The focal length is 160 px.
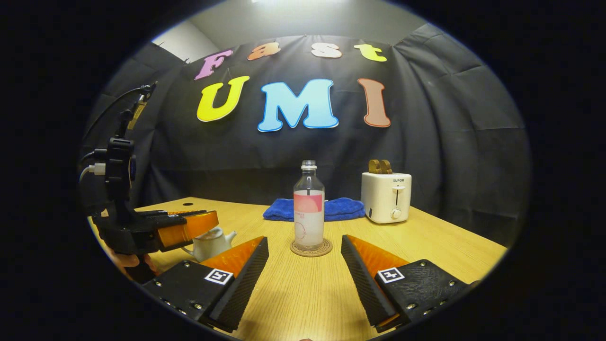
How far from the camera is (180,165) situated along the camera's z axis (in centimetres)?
71.6

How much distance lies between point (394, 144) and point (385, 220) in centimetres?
41.2

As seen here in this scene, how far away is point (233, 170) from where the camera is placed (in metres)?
0.675

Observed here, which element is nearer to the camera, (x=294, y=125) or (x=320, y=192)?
(x=320, y=192)

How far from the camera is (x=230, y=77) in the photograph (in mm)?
652

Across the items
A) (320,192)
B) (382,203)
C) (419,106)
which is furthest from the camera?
(419,106)

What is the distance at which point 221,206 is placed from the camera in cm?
60.4

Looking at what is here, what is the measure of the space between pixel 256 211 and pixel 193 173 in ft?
1.643

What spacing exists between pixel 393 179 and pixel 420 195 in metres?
0.379

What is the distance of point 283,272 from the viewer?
7.83 inches

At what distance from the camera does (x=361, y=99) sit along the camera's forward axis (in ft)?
1.926

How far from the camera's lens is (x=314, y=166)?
271 mm

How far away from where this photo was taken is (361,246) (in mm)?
113

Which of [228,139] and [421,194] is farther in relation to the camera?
[228,139]

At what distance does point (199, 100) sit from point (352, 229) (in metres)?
1.110

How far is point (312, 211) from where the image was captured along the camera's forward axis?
0.255 meters

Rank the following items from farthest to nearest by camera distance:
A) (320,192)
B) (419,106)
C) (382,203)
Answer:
(419,106) > (382,203) > (320,192)

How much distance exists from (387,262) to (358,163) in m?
0.569

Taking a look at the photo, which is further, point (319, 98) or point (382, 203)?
point (319, 98)

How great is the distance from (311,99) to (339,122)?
0.180m

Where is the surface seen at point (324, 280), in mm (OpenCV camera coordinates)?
(30, 182, 173)

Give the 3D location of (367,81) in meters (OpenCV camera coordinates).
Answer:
(0.316, -0.533, 0.575)

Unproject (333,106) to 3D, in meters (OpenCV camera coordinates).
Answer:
(0.128, -0.343, 0.606)
